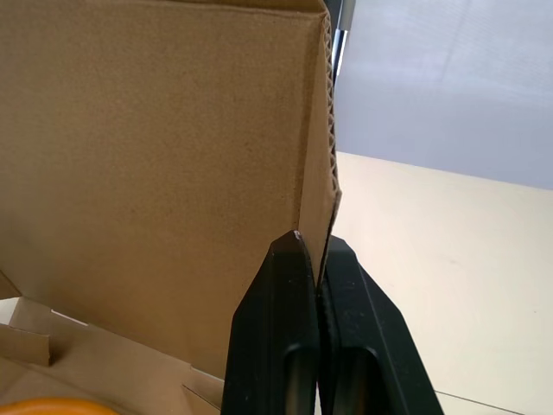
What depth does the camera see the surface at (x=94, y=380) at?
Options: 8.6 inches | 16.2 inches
8.6 inches
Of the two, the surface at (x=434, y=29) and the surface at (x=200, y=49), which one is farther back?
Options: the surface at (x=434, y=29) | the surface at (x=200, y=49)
the surface at (x=434, y=29)
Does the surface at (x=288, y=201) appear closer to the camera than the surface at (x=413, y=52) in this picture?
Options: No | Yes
Yes
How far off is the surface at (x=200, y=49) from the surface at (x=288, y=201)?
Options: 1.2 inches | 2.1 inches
2.1 inches
